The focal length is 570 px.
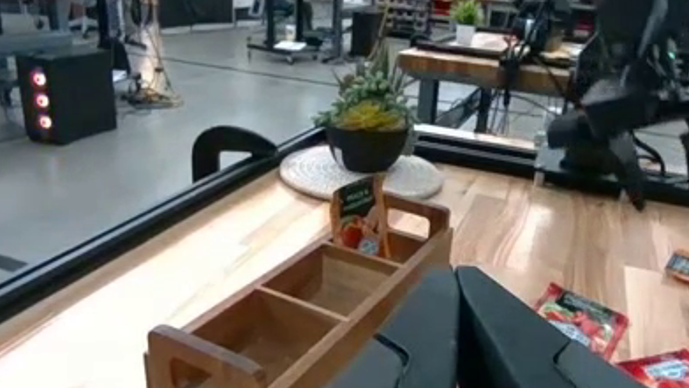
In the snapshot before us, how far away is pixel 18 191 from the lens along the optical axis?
2782 millimetres

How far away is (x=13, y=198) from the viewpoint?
8.836 ft

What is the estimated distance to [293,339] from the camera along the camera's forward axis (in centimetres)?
36.5

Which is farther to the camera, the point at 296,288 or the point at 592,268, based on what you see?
the point at 592,268

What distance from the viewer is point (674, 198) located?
668mm

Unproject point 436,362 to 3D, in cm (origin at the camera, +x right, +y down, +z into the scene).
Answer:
(1.1, 2.0, 6.7)

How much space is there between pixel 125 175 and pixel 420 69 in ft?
6.036

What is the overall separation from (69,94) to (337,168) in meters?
3.197

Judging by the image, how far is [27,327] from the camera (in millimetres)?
401

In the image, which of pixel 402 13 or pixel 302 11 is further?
pixel 302 11

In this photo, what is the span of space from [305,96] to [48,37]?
5.764ft

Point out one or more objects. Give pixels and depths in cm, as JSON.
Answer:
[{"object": "tray", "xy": [311, 307], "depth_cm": 35.3}]

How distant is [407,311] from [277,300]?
29.2 centimetres

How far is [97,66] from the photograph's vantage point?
3576 millimetres

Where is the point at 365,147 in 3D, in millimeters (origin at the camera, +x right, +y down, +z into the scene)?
(28, -57, 696)

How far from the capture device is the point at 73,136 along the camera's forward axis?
3532mm

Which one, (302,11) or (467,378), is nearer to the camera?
(467,378)

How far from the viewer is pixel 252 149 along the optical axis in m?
0.718
